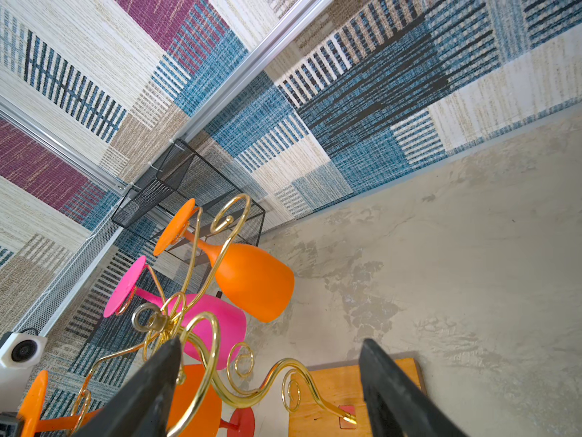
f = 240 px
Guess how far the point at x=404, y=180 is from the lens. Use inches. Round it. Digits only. 22
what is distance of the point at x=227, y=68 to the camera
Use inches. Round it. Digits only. 19
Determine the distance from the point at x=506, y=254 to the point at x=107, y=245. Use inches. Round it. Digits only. 35
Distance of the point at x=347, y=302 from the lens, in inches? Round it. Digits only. 19
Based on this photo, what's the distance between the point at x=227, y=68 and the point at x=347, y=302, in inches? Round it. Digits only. 19
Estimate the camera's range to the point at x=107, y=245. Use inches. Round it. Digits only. 27
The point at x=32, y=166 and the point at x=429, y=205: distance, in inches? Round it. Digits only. 40
